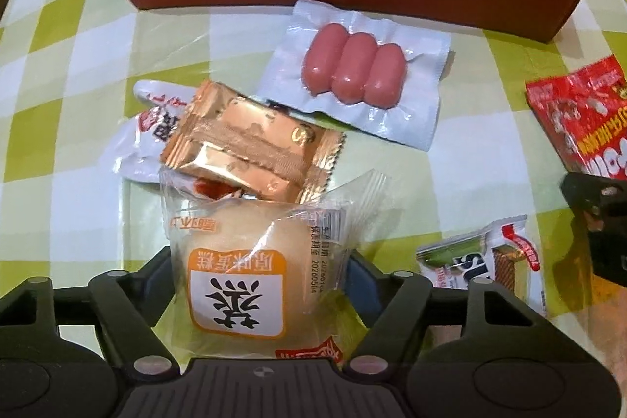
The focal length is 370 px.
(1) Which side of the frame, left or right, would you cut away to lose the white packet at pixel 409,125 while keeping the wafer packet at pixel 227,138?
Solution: Right.
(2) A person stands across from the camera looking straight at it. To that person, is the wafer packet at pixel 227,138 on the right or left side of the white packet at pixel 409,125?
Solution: Right.
